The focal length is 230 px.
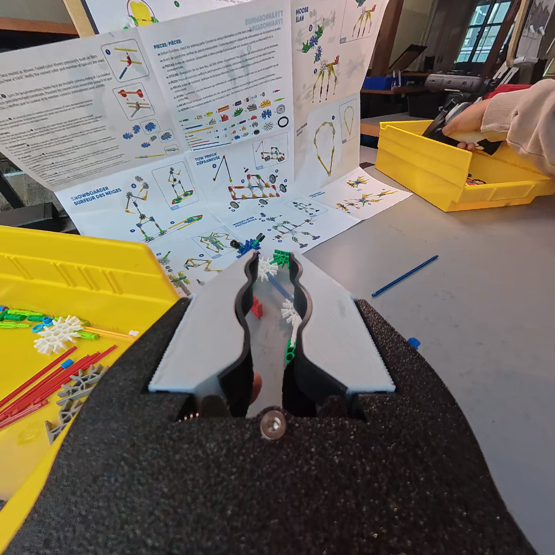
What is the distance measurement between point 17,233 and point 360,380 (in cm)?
26.1

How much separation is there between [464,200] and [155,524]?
0.532 metres

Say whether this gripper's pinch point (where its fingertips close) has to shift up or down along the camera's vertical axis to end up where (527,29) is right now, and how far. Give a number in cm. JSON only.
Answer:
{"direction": "up", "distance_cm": 76.0}

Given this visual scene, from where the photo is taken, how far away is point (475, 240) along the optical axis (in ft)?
1.190

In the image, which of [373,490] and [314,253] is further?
[314,253]

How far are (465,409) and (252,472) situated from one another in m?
0.215

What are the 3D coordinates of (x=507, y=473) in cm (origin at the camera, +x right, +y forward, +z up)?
(15.2, 15.4, -12.9)

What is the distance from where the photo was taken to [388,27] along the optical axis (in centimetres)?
305.8

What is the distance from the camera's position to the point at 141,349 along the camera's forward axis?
74 mm

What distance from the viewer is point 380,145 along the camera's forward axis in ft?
1.887

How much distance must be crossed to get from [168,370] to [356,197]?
496 millimetres

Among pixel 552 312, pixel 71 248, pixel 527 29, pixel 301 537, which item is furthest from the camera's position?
pixel 527 29

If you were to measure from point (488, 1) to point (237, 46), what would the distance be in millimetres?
7043

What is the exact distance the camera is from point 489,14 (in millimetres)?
4155

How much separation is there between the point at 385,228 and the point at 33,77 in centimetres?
46.3

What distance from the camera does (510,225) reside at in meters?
0.397

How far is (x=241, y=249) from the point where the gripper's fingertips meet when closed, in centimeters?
15.5

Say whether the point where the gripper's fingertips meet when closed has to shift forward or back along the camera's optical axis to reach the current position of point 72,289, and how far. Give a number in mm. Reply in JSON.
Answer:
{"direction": "forward", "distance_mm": 57}

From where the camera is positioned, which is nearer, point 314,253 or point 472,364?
point 472,364

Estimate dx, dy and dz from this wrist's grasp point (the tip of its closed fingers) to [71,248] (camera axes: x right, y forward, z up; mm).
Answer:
(-159, 28, 8)

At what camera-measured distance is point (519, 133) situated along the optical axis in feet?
1.329

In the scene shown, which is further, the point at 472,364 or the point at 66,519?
the point at 472,364

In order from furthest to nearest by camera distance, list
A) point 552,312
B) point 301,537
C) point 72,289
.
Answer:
point 552,312 → point 72,289 → point 301,537

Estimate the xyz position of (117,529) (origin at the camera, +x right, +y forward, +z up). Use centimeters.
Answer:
(-2.6, 3.8, -4.2)

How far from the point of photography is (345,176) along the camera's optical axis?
539 mm

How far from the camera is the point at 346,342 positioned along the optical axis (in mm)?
77

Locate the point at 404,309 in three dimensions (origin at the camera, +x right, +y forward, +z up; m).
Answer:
(0.141, 0.259, -0.036)
